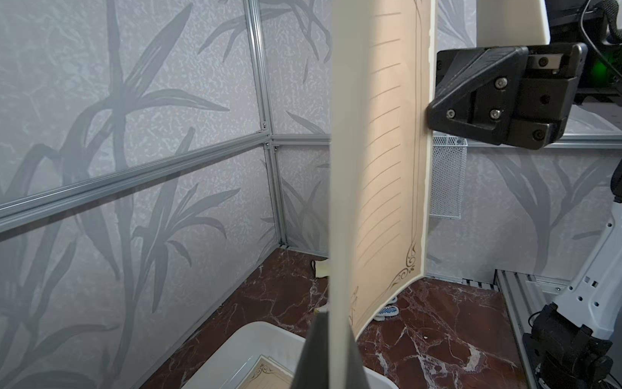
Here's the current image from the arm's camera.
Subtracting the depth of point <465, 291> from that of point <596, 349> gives -30 cm.
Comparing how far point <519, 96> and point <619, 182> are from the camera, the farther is point <619, 182>.
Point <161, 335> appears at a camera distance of 64 cm.
